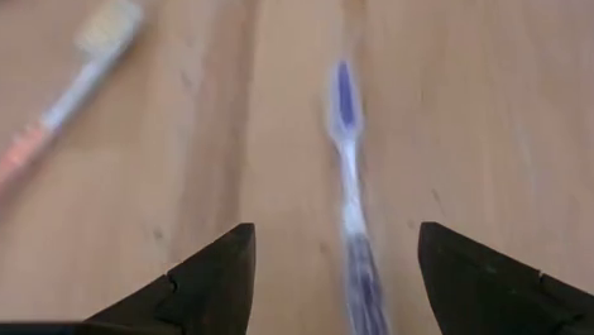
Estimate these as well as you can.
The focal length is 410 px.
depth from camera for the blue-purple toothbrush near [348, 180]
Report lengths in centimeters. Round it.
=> Maybe 16cm.
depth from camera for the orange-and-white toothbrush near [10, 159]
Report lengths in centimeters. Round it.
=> Maybe 18cm.
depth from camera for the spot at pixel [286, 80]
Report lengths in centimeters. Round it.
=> Maybe 17cm.
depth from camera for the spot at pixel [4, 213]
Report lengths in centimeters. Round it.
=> Maybe 17cm.
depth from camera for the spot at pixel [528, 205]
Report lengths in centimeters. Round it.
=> Maybe 15cm.
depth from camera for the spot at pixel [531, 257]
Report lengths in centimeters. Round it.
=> Maybe 14cm.
